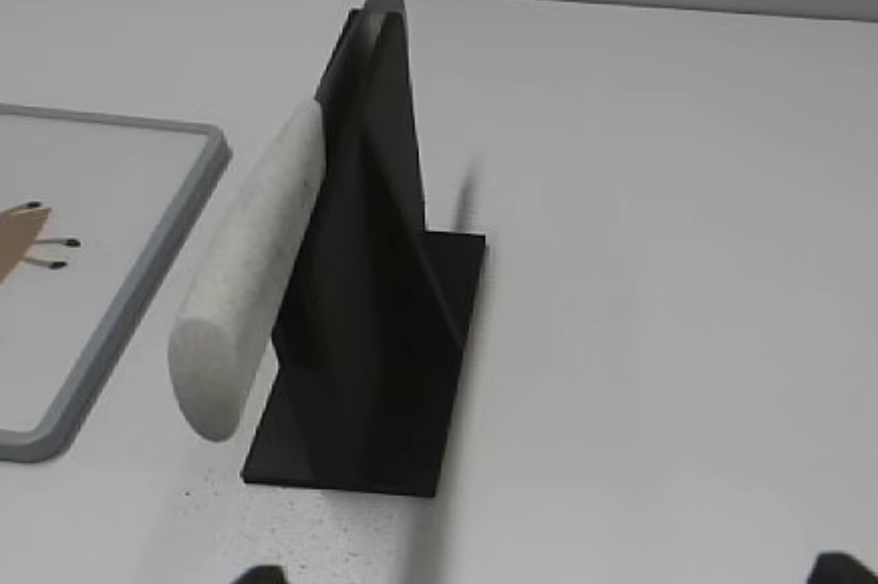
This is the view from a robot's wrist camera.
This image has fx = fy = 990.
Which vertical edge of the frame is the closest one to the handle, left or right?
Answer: Left
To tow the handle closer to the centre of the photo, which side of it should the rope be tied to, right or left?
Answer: Right
